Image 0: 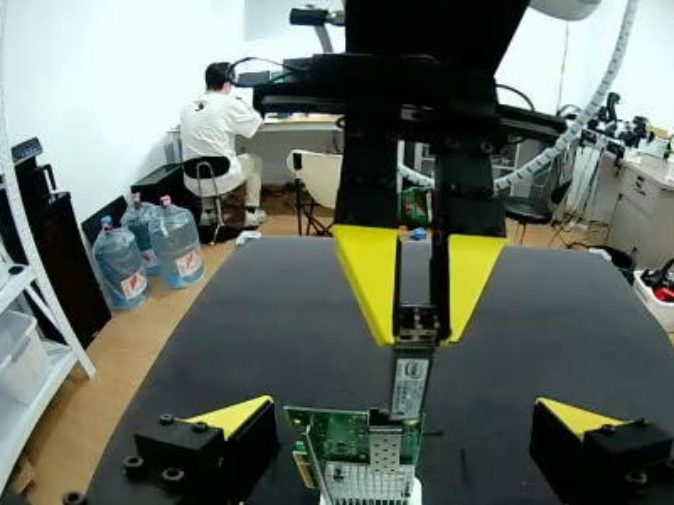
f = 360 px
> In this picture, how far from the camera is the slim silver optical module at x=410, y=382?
about 12 cm
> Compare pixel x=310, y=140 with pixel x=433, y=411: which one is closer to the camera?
pixel x=433, y=411
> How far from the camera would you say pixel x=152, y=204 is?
about 187 cm
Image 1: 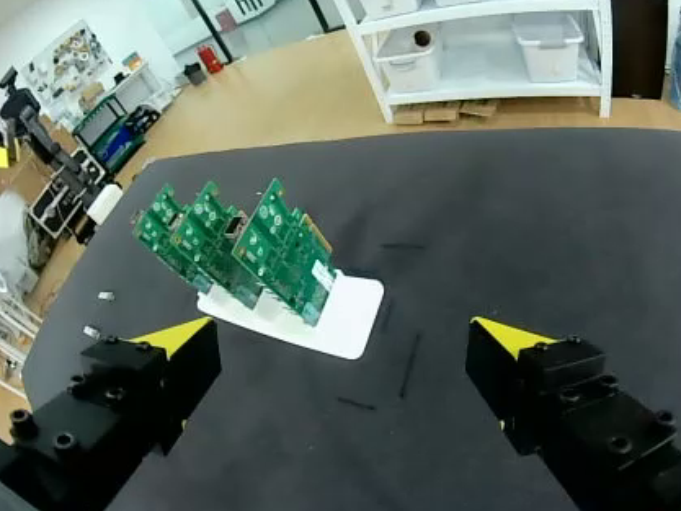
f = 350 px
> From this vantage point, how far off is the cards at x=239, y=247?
about 22 cm
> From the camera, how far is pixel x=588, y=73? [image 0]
about 209 cm
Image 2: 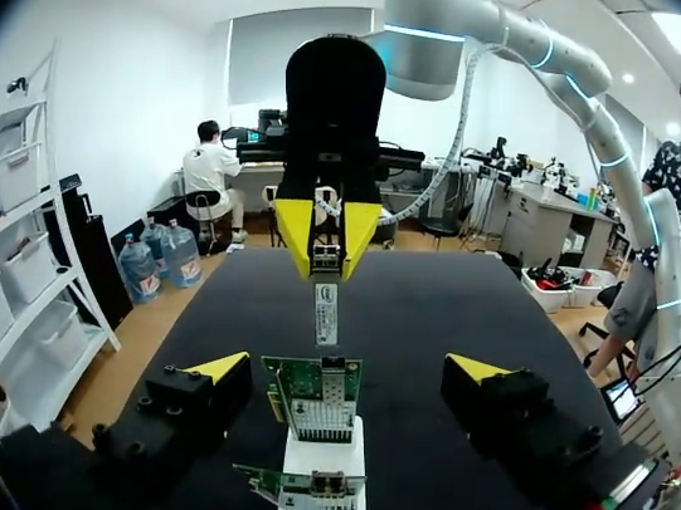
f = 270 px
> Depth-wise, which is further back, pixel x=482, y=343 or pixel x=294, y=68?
pixel x=482, y=343
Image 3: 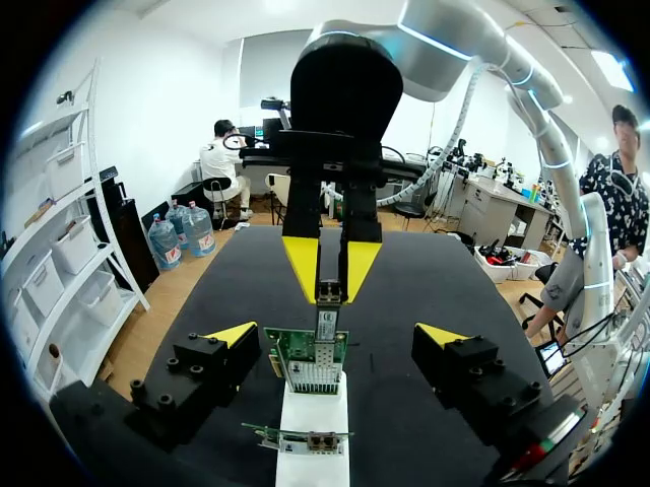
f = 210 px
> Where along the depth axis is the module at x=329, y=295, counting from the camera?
about 12 cm
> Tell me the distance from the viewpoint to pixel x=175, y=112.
about 151 cm
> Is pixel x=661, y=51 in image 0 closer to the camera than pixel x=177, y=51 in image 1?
yes
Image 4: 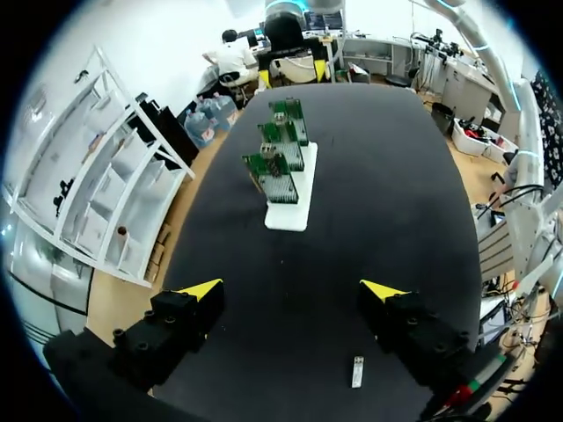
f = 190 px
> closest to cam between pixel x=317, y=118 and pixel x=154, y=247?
pixel x=317, y=118
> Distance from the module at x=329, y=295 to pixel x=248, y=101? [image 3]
about 325 cm
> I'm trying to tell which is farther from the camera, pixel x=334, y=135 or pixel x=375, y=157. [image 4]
pixel x=334, y=135
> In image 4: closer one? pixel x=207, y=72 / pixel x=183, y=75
pixel x=183, y=75
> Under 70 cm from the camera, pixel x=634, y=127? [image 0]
no
